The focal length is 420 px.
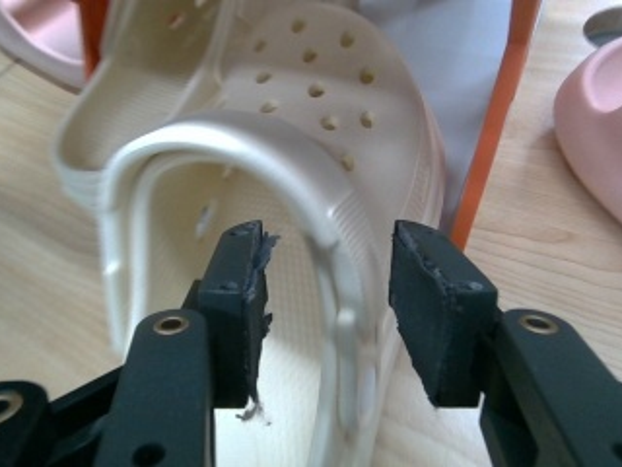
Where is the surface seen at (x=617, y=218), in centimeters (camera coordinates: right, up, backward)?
(14.4, 0.7, -20.3)

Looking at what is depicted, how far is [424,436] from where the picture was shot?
17.1 centimetres

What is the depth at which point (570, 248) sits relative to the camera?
0.203 metres

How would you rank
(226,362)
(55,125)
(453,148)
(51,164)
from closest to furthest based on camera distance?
(226,362), (453,148), (51,164), (55,125)

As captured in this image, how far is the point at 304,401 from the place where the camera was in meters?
0.184

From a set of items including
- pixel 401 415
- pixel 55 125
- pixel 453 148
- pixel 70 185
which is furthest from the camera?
pixel 55 125

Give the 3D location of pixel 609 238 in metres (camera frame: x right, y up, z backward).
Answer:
(0.140, -0.002, -0.202)

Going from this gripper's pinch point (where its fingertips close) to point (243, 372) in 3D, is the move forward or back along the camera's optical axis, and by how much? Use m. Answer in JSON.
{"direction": "back", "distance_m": 0.040}

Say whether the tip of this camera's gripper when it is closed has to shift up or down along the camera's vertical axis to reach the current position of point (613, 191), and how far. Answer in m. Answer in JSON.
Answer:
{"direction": "up", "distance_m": 0.025}

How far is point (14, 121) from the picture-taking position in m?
0.340

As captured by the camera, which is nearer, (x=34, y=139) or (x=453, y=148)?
(x=453, y=148)

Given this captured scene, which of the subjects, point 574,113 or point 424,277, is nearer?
point 424,277

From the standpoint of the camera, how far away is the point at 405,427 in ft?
0.572

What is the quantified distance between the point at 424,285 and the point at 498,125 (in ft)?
0.372

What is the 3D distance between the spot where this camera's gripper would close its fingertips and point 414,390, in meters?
0.100

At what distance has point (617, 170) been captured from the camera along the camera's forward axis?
0.632 feet

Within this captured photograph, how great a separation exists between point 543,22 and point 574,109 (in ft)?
0.389

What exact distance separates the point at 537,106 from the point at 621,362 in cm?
14.9

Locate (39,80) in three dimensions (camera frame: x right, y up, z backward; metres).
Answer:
(-0.244, 0.137, -0.367)

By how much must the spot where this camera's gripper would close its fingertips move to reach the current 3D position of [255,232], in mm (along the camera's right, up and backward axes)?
(-17, 7, 17)

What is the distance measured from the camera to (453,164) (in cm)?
22.7

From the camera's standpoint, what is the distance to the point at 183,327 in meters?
0.069

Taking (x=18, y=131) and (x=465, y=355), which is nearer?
(x=465, y=355)

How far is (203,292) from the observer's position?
0.241 feet

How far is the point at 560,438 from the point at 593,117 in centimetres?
19.6

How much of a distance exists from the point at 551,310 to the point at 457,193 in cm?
6.8

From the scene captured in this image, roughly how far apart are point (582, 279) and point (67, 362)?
256 mm
